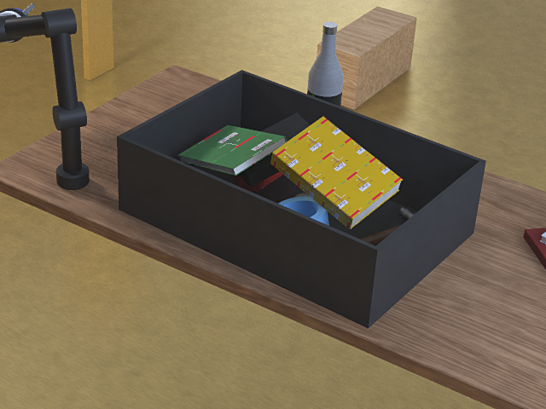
- deeper of the spot at pixel x=508, y=336 and the spot at pixel x=490, y=142: spot at pixel x=490, y=142
- the spot at pixel x=104, y=265-the spot at pixel x=104, y=210 closer to camera: spot at pixel x=104, y=210
- the spot at pixel x=22, y=302/the spot at pixel x=316, y=181 closer to camera: spot at pixel x=316, y=181
- the book located at x=232, y=149 depth from viewpoint (m): 2.29
- depth of the spot at pixel x=308, y=213 (m): 2.20
- Euclidean the spot at pixel x=508, y=336–the book located at x=232, y=149 (m): 0.65
